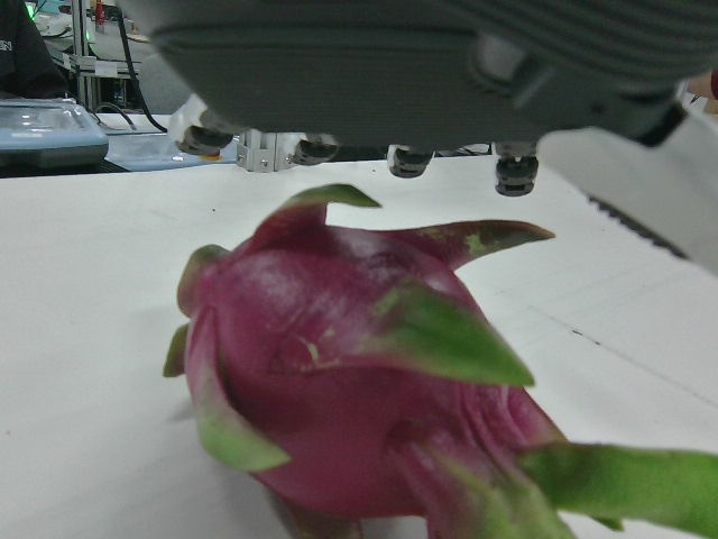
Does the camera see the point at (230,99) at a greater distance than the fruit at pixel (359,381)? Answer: Nope.
